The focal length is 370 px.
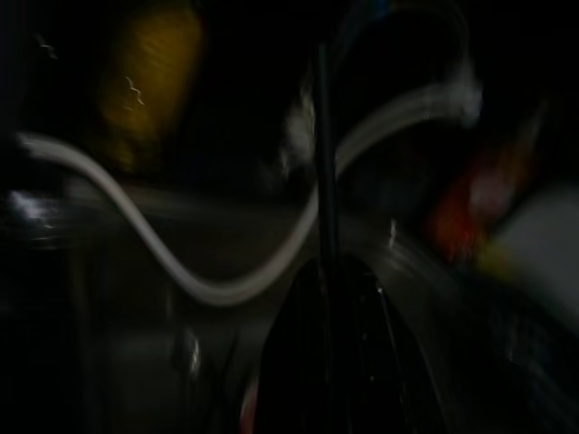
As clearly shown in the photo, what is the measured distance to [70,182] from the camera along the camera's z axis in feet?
0.948

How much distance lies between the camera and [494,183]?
22.53 inches

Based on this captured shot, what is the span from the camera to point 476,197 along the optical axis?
0.582 m

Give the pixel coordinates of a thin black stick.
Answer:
[321, 163]

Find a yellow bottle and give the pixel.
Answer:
(149, 81)

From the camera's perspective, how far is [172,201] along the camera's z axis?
37.0 centimetres

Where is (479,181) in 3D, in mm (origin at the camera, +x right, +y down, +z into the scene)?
(288, -55, 574)

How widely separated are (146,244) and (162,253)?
2.0 centimetres

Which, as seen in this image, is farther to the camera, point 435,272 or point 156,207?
point 435,272

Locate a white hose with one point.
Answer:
[182,276]

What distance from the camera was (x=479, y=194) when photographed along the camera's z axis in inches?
22.83

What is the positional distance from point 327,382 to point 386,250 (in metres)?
0.513

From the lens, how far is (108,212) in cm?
31.2

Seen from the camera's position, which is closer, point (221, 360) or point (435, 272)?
point (221, 360)

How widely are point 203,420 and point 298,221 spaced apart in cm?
24.6

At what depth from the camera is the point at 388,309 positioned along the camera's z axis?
79 millimetres

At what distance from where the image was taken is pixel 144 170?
377 millimetres

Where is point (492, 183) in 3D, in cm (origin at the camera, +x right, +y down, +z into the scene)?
(30.9, -5.2, 57.3)

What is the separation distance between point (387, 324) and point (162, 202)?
1.094ft

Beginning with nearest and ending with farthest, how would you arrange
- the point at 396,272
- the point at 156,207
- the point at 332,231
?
the point at 332,231, the point at 156,207, the point at 396,272
